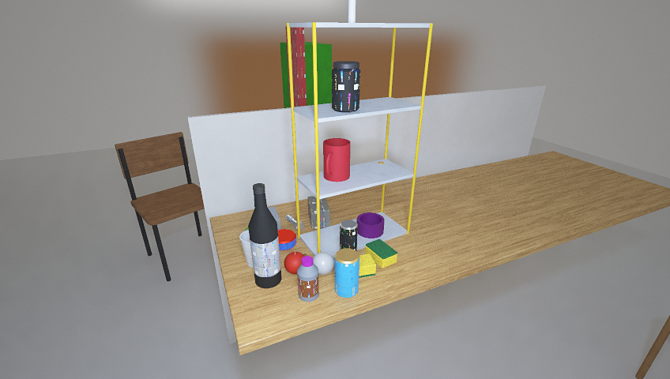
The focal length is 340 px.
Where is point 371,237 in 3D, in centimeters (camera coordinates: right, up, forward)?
(12.6, -16.3, 116.4)

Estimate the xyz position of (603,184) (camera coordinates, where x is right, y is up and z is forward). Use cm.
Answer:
(125.7, 2.4, 159.7)

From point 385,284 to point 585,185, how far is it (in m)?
1.232

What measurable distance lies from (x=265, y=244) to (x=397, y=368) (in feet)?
3.887

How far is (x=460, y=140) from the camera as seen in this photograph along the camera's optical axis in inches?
74.88

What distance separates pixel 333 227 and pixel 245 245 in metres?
0.348

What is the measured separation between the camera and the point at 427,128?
1773 millimetres

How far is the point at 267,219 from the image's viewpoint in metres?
0.882

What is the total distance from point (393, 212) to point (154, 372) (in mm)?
1402

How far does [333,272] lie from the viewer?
102.2cm

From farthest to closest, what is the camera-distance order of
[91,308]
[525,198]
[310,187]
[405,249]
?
[91,308] → [525,198] → [405,249] → [310,187]

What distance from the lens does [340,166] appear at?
1034 millimetres

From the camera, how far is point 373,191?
1.523 m

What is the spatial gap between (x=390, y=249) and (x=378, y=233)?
0.113 m

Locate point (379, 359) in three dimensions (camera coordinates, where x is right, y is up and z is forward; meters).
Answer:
(0.226, -0.861, 1.723)

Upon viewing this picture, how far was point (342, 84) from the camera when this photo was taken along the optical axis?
89.8cm

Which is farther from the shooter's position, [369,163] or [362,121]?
[362,121]

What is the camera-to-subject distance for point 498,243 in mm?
1158

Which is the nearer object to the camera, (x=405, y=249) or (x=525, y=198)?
(x=405, y=249)

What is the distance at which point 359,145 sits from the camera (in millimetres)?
1646

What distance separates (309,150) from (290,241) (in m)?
0.556

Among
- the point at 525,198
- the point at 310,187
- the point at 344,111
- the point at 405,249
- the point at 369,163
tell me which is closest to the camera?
the point at 344,111
